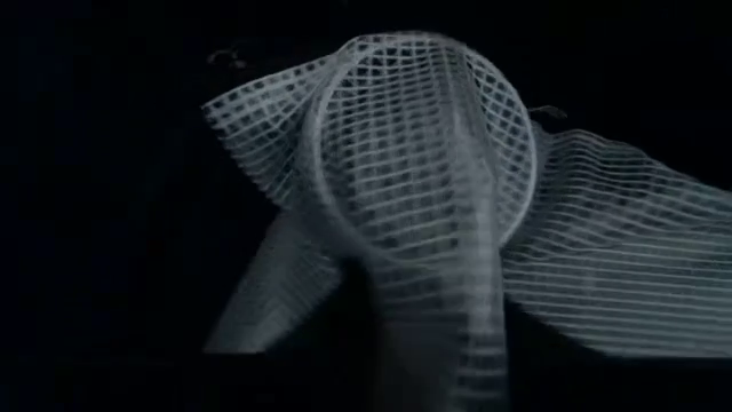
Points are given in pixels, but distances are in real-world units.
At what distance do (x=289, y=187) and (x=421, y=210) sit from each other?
0.161 ft

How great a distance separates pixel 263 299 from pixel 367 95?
76 millimetres

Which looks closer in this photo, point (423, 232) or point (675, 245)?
point (423, 232)

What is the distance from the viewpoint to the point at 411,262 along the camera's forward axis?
9.9cm

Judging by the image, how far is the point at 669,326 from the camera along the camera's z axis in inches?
5.04

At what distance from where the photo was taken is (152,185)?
0.123 metres

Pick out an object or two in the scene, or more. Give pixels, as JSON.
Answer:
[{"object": "grey mesh", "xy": [435, 172]}]

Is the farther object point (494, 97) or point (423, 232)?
point (494, 97)

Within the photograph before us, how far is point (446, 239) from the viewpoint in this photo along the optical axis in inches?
3.87

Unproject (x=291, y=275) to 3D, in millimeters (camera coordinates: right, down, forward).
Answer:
(-24, 21, 117)

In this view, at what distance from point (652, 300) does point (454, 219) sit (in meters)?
0.091

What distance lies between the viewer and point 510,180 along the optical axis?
13.6cm

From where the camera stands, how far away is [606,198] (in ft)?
0.470

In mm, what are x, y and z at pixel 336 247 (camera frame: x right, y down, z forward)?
(-10, 12, 113)

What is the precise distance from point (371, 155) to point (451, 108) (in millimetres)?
30

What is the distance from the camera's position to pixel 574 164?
0.485 feet

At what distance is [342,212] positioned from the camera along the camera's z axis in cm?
11.3
